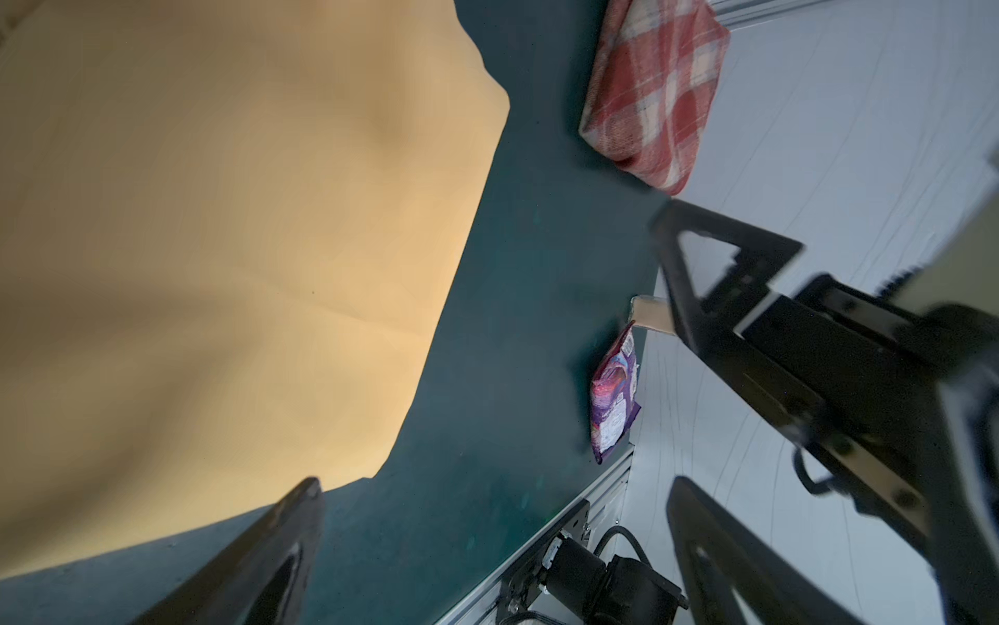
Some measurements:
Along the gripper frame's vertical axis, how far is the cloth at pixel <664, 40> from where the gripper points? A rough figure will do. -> 0.15 m up
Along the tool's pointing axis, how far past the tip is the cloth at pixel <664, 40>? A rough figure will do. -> 0.34 m
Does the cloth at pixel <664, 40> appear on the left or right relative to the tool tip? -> right
